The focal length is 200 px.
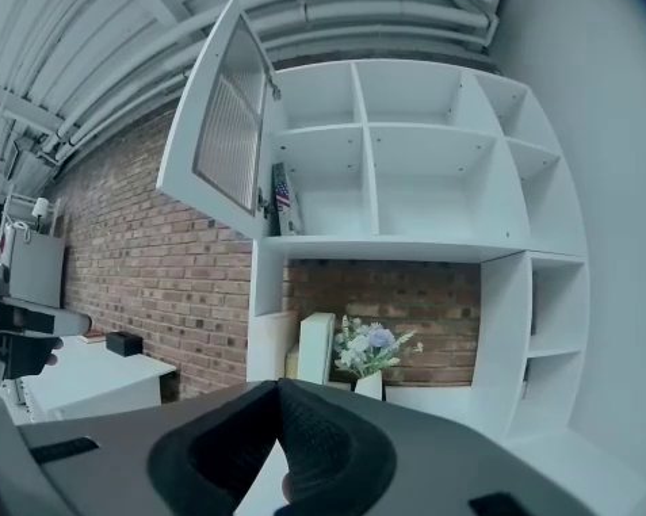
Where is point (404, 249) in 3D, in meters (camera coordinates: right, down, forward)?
(0.217, -0.023, 0.547)

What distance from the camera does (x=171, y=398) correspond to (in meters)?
0.717

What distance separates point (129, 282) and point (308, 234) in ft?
3.542

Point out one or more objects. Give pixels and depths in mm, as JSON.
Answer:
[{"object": "white cabinet door", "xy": [224, 126], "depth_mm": 321}]

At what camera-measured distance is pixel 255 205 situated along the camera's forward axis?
46.0 centimetres

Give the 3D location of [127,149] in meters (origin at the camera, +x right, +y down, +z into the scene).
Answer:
(-1.445, -0.904, 1.061)

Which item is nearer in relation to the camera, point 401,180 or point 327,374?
point 327,374

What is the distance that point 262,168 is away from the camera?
0.502 m

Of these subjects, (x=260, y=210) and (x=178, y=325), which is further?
(x=178, y=325)

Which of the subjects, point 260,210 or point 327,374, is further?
point 260,210

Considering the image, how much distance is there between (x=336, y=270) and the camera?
76.6 centimetres

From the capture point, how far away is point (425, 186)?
727mm

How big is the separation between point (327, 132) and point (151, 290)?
1.083m

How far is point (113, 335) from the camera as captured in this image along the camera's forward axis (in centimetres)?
68.3

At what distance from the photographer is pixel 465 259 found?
62.5cm

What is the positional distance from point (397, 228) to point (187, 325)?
97.1cm

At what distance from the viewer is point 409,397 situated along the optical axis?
586mm

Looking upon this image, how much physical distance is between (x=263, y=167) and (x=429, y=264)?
2.131 feet
